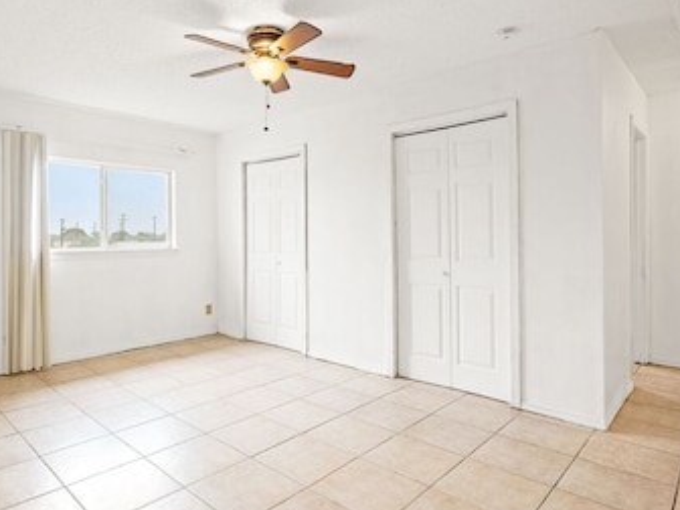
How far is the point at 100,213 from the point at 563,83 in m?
4.44

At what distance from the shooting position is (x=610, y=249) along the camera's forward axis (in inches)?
136

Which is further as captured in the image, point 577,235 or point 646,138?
point 646,138

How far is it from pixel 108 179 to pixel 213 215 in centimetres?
141

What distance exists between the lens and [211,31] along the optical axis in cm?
281

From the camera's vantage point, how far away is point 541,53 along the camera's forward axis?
3419 mm

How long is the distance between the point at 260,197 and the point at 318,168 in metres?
1.03

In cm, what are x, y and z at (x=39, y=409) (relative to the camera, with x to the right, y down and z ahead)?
(-226, 114, 327)

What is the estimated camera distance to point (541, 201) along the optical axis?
3.49 m

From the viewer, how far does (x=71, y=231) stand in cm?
455

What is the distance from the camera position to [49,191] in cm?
428

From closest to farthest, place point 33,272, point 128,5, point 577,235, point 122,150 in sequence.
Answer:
1. point 128,5
2. point 577,235
3. point 33,272
4. point 122,150

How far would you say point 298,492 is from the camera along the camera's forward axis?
240 cm

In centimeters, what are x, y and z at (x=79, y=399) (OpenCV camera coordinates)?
(-207, 113, 350)

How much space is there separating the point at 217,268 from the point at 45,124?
102 inches

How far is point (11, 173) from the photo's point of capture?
12.9 feet

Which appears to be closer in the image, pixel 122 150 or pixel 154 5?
pixel 154 5

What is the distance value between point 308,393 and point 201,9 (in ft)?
9.46

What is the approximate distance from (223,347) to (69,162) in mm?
2596

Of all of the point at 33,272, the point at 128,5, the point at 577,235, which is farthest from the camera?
the point at 33,272

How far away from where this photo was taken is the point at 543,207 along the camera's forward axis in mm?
3484

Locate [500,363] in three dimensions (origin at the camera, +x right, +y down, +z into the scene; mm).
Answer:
(1165, 797, 3790)
